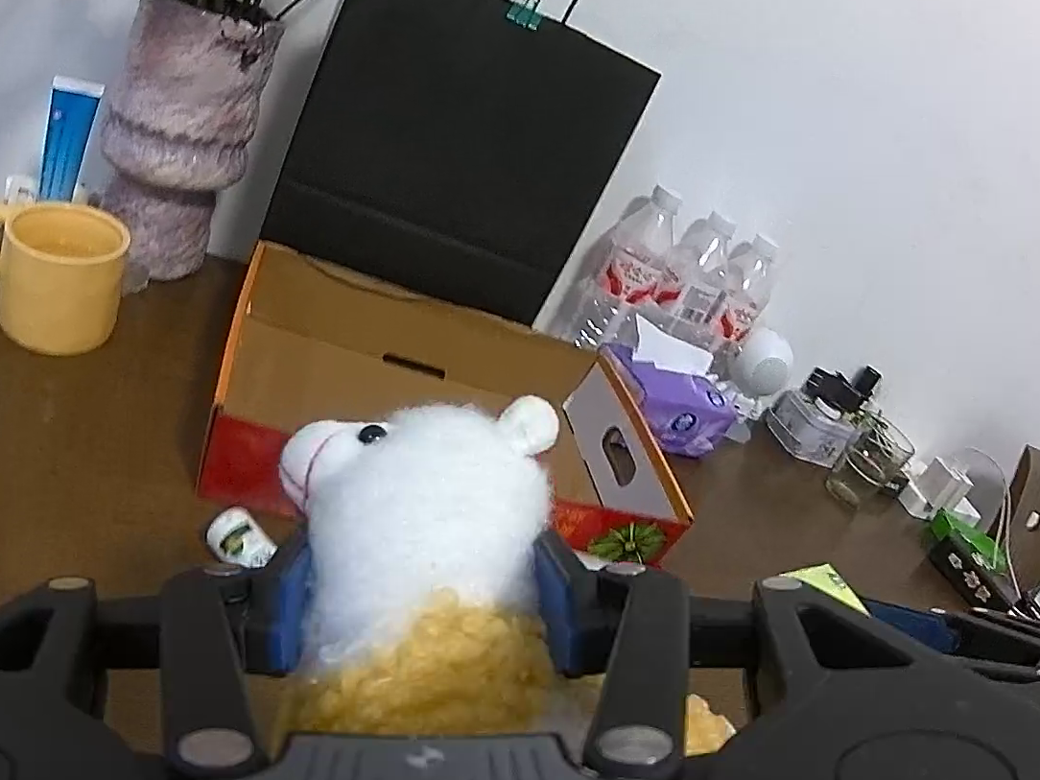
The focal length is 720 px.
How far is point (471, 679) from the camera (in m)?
0.100
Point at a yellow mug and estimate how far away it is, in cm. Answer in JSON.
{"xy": [58, 265], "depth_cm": 42.3}
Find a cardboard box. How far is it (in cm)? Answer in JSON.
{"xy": [324, 342], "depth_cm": 61.2}
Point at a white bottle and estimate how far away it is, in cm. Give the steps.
Pixel: (623, 282)
Edges: (604, 257), (655, 286)
Apparent size = √((655 - 604)² + (286 - 257)²) = 59 px
Physical size ≈ 6.0 cm
Distance = focal length · physical size / apparent size = 720 · 6.0 / 59 = 73.2 cm
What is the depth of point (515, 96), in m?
0.534
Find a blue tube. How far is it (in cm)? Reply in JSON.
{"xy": [74, 100], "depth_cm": 51.4}
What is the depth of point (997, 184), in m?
0.729
